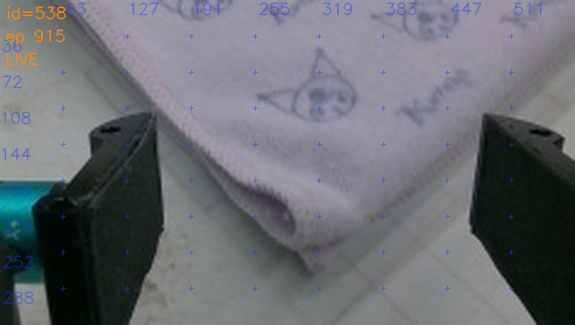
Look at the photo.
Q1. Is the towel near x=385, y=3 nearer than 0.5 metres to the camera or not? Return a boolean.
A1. true

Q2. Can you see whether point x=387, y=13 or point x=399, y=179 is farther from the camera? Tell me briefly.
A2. Point x=387, y=13, I'd say.

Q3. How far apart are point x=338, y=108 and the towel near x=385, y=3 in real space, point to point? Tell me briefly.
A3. Best guess: 0.055 metres.

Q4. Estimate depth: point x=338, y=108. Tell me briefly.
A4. 0.165 metres or so.

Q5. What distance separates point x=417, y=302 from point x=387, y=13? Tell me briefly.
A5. Close to 0.101 metres.

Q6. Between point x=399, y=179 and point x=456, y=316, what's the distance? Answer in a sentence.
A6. My estimate is 0.040 metres.

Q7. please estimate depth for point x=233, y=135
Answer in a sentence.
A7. It's about 0.157 metres away.

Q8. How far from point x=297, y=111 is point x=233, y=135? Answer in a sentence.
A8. It comes to 0.021 metres.

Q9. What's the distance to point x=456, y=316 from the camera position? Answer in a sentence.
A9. It's roughly 0.147 metres from the lens.

